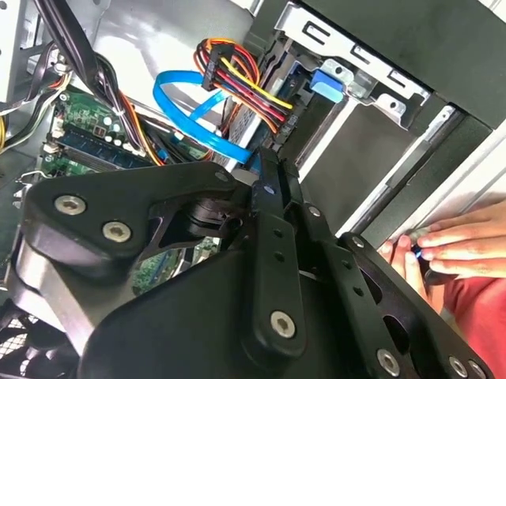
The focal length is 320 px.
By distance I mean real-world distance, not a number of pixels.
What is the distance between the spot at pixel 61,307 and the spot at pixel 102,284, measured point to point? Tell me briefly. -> Close to 0.009 meters.
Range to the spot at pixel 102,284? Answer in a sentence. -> The camera is 0.068 meters from the spot at pixel 102,284.
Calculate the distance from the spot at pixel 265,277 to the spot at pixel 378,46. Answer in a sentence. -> My estimate is 0.115 meters.
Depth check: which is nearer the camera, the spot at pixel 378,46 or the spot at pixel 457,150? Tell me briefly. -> Looks like the spot at pixel 378,46.
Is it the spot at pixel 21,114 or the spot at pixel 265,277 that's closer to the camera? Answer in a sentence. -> The spot at pixel 265,277 is in front.
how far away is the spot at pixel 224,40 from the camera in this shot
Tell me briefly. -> 0.175 meters, roughly.
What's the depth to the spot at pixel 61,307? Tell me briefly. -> Roughly 0.065 meters from the viewpoint.
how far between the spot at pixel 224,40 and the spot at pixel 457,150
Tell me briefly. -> Around 0.138 meters, point to point.
